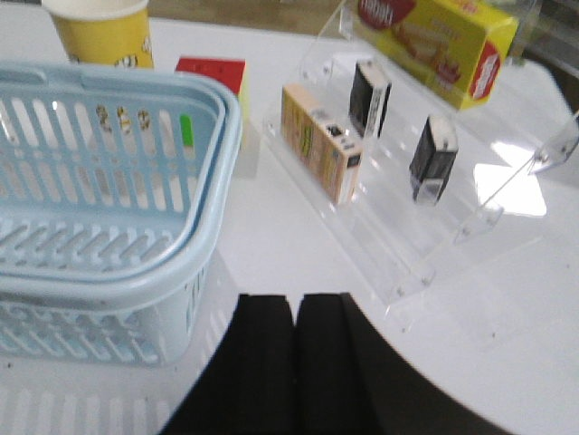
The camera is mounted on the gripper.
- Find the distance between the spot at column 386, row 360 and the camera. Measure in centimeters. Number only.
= 8.5
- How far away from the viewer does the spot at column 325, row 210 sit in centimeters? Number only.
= 54.6
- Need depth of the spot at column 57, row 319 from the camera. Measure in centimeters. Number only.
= 31.0
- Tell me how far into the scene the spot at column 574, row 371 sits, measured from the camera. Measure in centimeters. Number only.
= 42.1
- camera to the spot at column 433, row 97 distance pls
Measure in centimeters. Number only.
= 47.0
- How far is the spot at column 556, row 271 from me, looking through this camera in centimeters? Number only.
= 50.3
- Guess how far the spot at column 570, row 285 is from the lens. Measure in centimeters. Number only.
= 49.0
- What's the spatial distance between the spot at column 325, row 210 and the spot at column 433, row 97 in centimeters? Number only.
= 17.7
